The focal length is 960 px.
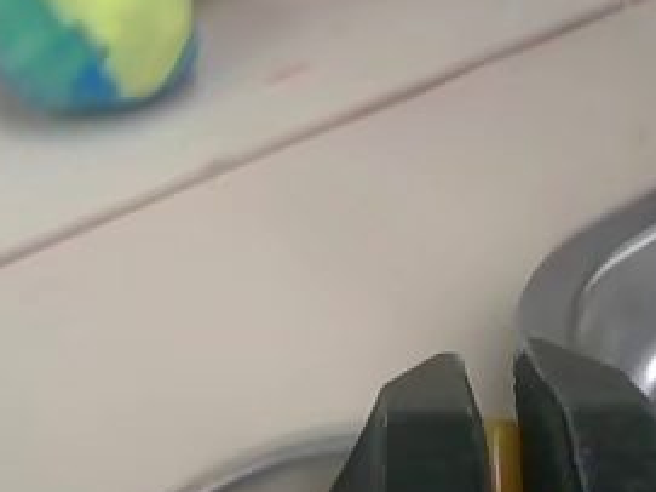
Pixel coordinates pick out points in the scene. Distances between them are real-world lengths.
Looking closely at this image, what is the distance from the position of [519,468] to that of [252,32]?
263 millimetres

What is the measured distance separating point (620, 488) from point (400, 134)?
0.683 feet

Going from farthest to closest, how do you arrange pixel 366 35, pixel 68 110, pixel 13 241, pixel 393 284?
pixel 366 35
pixel 68 110
pixel 13 241
pixel 393 284

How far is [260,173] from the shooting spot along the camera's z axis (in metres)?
0.263

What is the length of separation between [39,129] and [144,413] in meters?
0.123

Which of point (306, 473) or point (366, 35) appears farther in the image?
point (366, 35)

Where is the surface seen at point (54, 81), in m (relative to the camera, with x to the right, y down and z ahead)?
(-0.076, -0.046, 0.277)

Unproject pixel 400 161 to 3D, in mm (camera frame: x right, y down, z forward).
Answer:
(20, -23, 261)

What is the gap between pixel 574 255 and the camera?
0.195 metres

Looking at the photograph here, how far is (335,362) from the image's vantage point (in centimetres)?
20.4

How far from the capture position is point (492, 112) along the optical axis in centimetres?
27.5

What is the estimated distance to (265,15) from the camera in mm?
337

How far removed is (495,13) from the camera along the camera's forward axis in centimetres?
32.2

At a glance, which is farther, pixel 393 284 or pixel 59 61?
pixel 59 61

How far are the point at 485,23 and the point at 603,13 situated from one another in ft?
0.133

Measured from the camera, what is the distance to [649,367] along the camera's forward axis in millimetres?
194

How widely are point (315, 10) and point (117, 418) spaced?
18.4 centimetres

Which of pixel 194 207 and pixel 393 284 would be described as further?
pixel 194 207

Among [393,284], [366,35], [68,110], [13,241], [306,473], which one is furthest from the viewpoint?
[366,35]

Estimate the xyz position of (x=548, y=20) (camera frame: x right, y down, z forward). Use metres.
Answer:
(0.073, -0.074, 0.315)

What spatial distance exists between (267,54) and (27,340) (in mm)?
135

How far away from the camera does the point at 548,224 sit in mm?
233

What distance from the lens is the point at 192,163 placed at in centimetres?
26.9
